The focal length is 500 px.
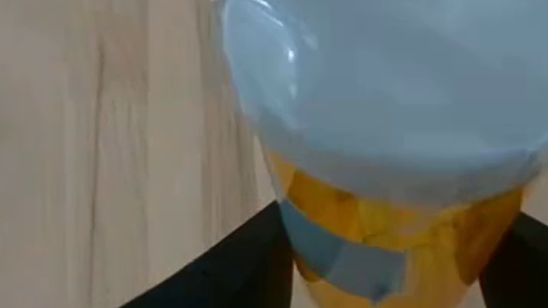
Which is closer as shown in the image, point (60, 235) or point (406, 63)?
point (406, 63)

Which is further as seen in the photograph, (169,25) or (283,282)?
(169,25)

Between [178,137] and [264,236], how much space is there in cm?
12.2

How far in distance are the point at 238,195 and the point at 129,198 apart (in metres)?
0.048

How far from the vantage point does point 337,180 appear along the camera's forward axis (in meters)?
0.052

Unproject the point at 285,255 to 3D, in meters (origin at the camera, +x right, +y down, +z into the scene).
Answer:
(0.002, 0.018, 0.092)

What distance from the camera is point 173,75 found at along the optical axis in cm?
20.9

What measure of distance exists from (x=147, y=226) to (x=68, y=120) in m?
0.067

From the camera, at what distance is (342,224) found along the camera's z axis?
0.065m

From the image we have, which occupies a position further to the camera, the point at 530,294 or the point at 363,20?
the point at 530,294

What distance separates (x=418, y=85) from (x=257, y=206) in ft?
0.439

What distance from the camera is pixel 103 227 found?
0.205 metres

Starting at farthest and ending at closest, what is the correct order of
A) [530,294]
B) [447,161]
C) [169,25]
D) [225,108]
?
1. [169,25]
2. [225,108]
3. [530,294]
4. [447,161]

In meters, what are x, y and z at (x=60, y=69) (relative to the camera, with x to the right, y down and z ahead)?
(-0.096, -0.039, 0.237)

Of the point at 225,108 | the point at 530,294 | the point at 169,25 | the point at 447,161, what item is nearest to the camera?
the point at 447,161

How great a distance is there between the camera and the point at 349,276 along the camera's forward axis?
0.261 feet

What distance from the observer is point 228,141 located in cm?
19.1

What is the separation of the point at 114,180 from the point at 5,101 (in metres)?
0.080

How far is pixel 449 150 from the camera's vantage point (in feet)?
0.152

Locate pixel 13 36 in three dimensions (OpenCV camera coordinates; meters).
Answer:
(-0.127, -0.058, 0.257)

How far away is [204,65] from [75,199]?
0.076 metres

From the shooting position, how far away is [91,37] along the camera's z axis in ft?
0.769

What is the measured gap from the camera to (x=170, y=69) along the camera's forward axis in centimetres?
21.1
